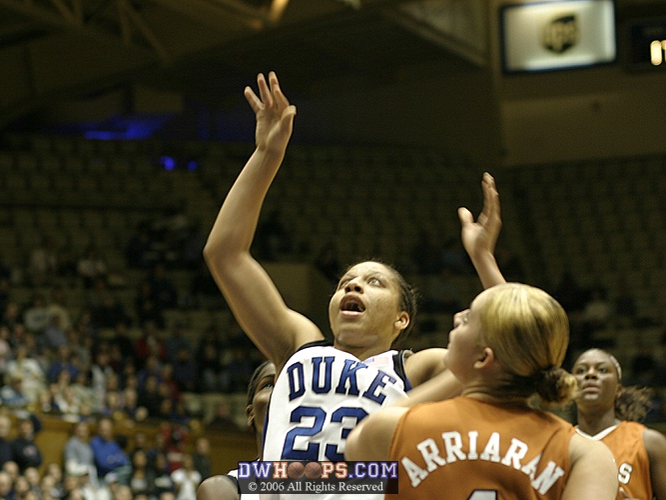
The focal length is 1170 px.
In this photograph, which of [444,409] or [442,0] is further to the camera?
[442,0]

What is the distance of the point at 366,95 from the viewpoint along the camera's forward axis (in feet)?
76.0

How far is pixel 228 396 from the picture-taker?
1520 cm

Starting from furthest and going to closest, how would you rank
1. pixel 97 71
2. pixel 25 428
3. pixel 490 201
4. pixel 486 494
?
pixel 97 71
pixel 25 428
pixel 490 201
pixel 486 494

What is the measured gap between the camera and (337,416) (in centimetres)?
314

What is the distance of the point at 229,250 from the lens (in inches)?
129

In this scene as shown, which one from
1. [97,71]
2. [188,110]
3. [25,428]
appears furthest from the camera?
[188,110]

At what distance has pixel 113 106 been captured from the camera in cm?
2253

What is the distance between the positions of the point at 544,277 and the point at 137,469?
33.9 ft

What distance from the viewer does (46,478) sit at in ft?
34.8

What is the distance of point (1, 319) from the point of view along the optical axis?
47.5ft

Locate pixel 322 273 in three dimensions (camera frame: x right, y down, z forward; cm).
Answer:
(-17, 37, 1823)

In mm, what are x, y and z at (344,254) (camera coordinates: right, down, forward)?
(199, 75, 19363)

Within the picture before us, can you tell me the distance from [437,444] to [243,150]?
19.4 metres

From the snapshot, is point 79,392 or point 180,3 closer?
point 79,392

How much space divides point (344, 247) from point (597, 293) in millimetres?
4171

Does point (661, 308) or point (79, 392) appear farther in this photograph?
point (661, 308)

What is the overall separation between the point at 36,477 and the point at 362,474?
871 centimetres

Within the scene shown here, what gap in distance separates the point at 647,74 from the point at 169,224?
953cm

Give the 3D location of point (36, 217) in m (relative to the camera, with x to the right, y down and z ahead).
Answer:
(-4.67, -0.51, 18.32)

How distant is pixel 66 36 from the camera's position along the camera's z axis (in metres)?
19.9

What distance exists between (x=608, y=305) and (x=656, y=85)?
5449 millimetres

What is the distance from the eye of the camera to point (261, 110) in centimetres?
330
